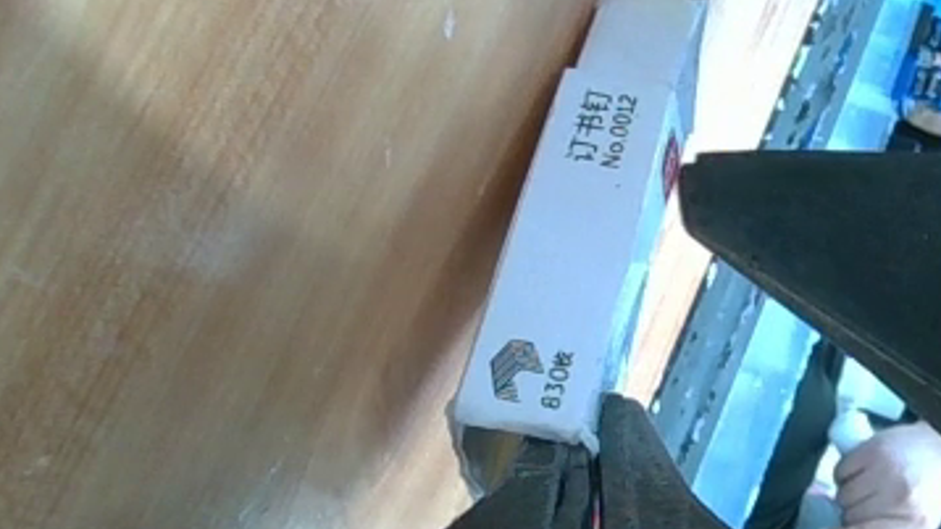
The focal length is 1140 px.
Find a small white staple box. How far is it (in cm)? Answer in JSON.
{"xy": [545, 364], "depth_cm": 12.8}
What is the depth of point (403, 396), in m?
0.143
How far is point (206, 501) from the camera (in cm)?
10.6
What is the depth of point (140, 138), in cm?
8.0
